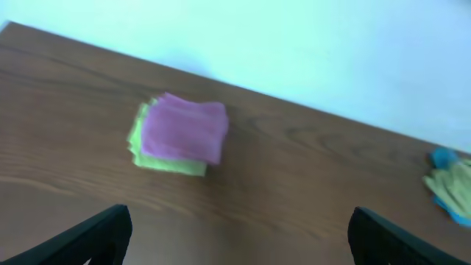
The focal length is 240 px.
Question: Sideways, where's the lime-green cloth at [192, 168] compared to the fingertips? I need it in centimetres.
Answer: 9.0 left

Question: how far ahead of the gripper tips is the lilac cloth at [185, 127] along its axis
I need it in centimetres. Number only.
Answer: 34.0

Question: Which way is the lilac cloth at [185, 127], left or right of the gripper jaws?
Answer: left

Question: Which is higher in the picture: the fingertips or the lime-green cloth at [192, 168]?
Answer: the lime-green cloth at [192, 168]

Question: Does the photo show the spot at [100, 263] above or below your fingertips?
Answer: below

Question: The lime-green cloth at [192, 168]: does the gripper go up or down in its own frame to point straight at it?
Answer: down

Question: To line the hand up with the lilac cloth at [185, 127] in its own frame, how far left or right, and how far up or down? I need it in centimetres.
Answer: 9.8 left; 11.8 down

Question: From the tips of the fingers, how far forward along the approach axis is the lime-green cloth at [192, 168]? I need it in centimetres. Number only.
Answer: 32.7

